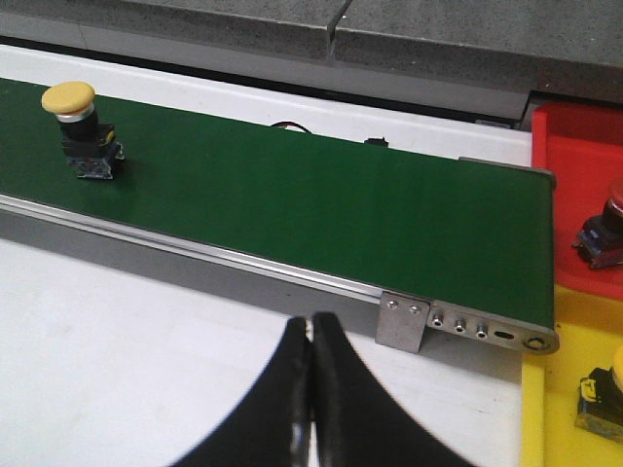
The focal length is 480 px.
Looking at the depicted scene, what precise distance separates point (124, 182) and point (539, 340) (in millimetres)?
335

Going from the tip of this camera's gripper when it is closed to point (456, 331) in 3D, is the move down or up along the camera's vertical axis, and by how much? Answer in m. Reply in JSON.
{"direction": "down", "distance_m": 0.041}

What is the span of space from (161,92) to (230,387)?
0.41 metres

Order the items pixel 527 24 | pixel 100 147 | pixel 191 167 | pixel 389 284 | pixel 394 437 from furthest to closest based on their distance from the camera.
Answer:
1. pixel 527 24
2. pixel 191 167
3. pixel 100 147
4. pixel 389 284
5. pixel 394 437

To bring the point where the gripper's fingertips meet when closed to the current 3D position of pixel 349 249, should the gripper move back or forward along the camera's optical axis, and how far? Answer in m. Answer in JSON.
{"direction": "forward", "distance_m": 0.233}

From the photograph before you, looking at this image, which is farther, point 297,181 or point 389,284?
point 297,181

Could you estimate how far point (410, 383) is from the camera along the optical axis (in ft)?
1.16

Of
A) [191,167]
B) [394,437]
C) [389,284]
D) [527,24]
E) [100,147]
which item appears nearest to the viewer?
[394,437]

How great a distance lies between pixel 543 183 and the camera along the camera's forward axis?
38.8 centimetres

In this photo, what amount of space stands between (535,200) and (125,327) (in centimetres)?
34.3

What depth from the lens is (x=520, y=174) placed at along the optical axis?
0.40 m

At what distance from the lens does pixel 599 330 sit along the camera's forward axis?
374 millimetres

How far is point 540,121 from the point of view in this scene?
1.664ft

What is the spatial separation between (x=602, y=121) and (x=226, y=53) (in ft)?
1.43

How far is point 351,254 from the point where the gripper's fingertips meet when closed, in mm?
233

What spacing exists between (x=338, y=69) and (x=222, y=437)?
546mm

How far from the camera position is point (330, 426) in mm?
75

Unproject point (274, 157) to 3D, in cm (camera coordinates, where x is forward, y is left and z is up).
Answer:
(42.0, 2.9, 5.7)

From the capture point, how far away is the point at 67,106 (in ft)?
1.18

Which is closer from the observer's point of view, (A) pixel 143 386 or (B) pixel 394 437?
(B) pixel 394 437

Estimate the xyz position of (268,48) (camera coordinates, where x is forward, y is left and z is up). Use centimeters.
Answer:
(56.8, 4.8, 20.6)

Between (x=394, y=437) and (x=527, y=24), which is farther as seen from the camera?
(x=527, y=24)

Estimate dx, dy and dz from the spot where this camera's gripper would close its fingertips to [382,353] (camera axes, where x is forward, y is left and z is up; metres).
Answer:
(0.255, -0.054, -0.069)

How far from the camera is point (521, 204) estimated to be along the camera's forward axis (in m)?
0.37

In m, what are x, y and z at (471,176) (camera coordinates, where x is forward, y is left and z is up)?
(0.396, -0.134, 0.038)

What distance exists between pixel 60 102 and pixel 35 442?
0.24 metres

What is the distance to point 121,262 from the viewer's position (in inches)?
17.30
